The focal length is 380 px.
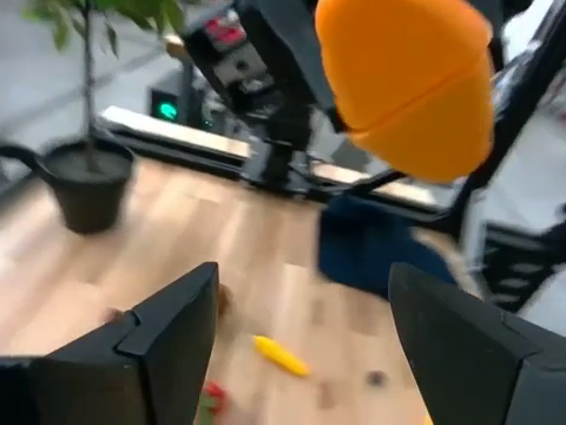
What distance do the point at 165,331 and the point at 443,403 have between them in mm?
60

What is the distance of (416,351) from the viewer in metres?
0.091

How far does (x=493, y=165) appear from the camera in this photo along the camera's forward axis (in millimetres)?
686

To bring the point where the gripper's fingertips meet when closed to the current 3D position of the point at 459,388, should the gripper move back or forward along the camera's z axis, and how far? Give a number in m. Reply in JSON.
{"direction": "back", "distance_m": 0.035}

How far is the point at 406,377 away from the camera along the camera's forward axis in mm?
455

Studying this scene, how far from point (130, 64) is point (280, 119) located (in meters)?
3.844

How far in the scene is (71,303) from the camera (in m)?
0.428

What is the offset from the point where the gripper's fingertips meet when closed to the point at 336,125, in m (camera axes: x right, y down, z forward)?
(0.009, -0.048, 0.017)

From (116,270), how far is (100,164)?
152 millimetres

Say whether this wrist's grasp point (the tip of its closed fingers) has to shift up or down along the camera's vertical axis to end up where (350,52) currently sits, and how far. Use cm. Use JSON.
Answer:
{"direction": "up", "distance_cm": 6.3}

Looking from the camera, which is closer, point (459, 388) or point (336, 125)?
point (459, 388)

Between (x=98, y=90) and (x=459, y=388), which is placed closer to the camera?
(x=459, y=388)

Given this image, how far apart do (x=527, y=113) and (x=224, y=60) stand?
0.615 m

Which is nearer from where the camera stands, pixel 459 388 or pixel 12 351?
pixel 459 388

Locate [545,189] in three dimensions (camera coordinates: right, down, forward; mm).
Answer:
(2452, -215, 3581)

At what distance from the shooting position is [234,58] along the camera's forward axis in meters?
0.191

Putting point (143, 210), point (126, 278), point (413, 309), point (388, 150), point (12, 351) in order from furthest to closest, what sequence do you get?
point (143, 210) > point (126, 278) > point (12, 351) > point (388, 150) > point (413, 309)

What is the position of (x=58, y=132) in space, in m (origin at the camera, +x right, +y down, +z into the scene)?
(-1.461, -0.517, 2.444)

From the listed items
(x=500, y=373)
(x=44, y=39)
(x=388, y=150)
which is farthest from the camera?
(x=44, y=39)

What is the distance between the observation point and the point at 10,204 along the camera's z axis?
53.9 cm

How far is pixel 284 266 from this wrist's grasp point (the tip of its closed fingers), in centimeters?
46.7

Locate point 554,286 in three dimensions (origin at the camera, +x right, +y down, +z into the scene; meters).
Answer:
(1.739, 0.472, 2.445)

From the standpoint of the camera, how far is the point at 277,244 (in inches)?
24.04

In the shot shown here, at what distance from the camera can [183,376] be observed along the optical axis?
7.5cm

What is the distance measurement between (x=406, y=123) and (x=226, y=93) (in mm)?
118

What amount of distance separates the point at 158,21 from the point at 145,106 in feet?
9.734

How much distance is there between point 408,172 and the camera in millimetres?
131
